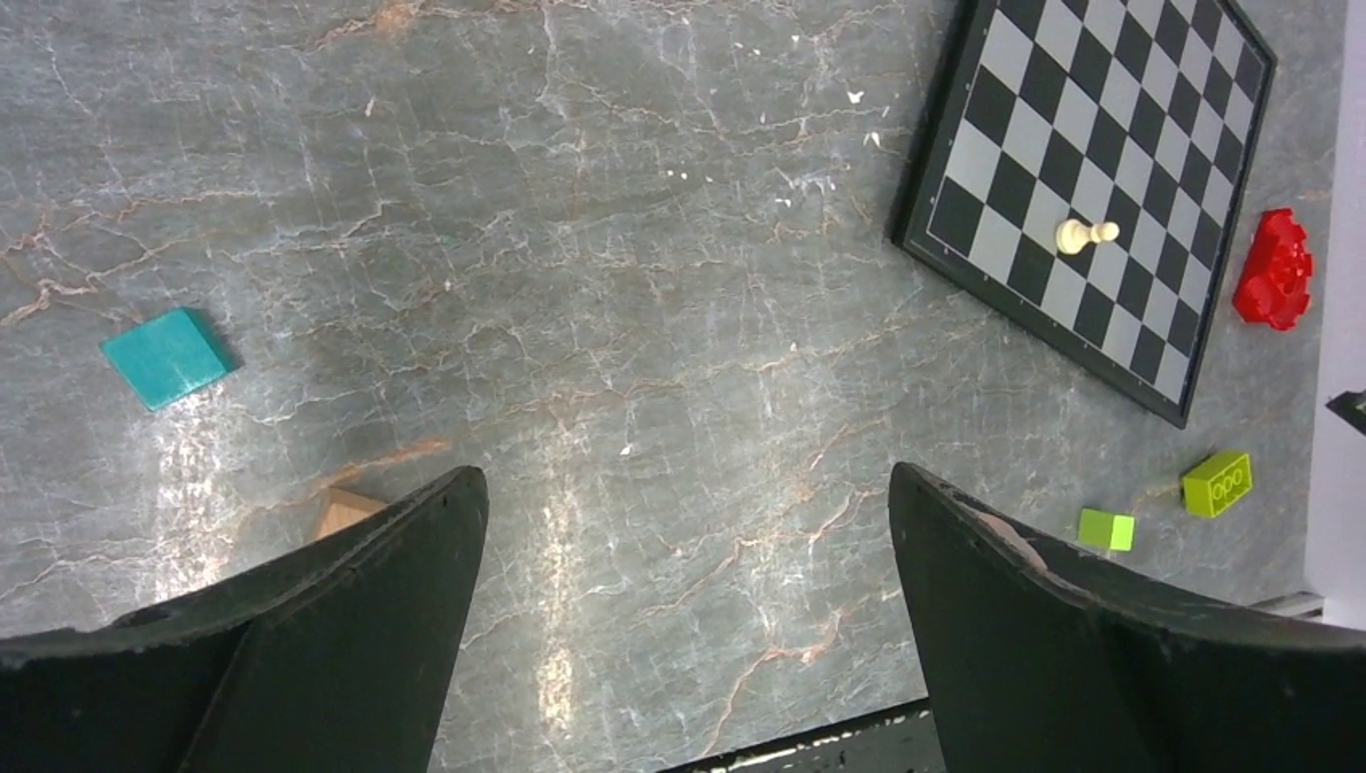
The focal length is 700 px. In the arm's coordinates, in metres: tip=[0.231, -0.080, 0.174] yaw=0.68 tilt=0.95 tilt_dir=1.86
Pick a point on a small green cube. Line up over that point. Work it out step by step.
Small green cube: at (168, 355)
Going straight down, the gripper lands at: (505, 424)
Gap right in the image ≈ -0.113 m
Gap up in the image ≈ 0.029 m
Image right, in the arm's axes = (cos(yaw), sin(yaw)) = (cos(0.68), sin(0.68)) = (0.778, 0.629)
Image up, in the arm's axes = (-sin(yaw), cos(yaw)) = (-0.629, 0.778)
Move = gap right * image right + gap up * image up = -0.113 * (0.778, 0.629) + 0.029 * (-0.629, 0.778) = (-0.106, -0.049) m
Goal = tip + move = (0.231, -0.080) + (-0.106, -0.049) = (0.125, -0.129) m
Distance to move = sqrt((-0.106)^2 + (-0.049)^2) = 0.117 m
Lined up before the move (within 0.02 m)? 0.117 >= 0.02, so no
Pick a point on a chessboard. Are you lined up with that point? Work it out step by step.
Chessboard: at (1097, 105)
Going straight down, the gripper lands at: (505, 424)
Gap right in the image ≈ 0.374 m
Gap up in the image ≈ 0.191 m
Image right, in the arm's axes = (cos(yaw), sin(yaw)) = (cos(0.68), sin(0.68)) = (0.778, 0.629)
Image up, in the arm's axes = (-sin(yaw), cos(yaw)) = (-0.629, 0.778)
Move = gap right * image right + gap up * image up = 0.374 * (0.778, 0.629) + 0.191 * (-0.629, 0.778) = (0.171, 0.384) m
Goal = tip + move = (0.231, -0.080) + (0.171, 0.384) = (0.402, 0.304) m
Distance to move = sqrt(0.171^2 + 0.384^2) = 0.420 m
Lined up (within 0.02 m)? 0.420 >= 0.02, so no
